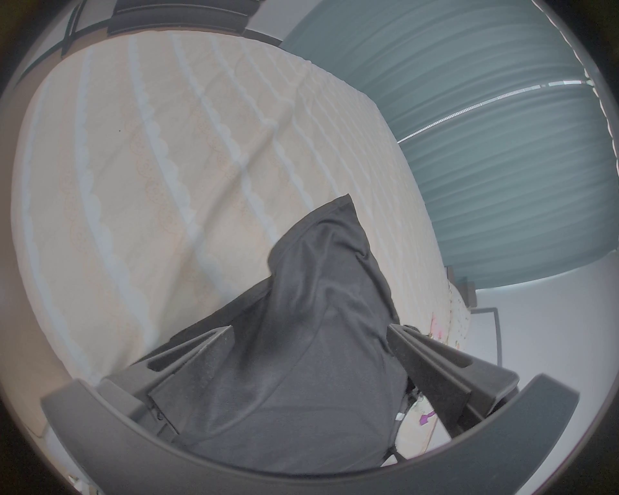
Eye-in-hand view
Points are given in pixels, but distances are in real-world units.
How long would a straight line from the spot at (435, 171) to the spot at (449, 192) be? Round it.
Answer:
about 21 centimeters
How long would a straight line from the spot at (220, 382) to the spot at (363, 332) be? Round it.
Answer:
about 21 centimeters
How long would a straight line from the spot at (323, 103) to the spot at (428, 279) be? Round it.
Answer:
about 77 centimeters
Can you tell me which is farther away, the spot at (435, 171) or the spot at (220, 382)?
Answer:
the spot at (435, 171)
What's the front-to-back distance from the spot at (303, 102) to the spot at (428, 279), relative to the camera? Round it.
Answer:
about 36 centimeters
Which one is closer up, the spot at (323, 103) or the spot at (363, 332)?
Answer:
the spot at (363, 332)
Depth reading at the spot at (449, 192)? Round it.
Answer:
about 111 centimeters
